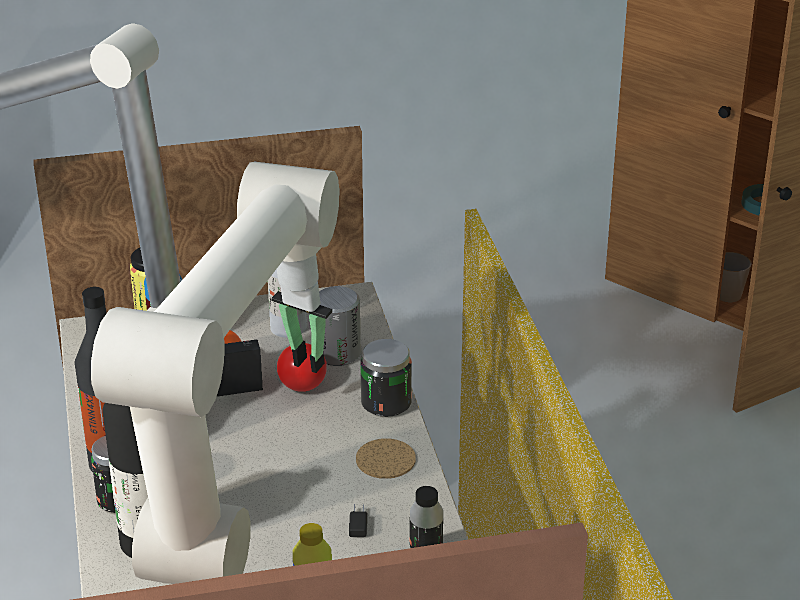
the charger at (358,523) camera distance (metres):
2.29
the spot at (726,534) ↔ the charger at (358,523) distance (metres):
1.28
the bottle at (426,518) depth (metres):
2.20
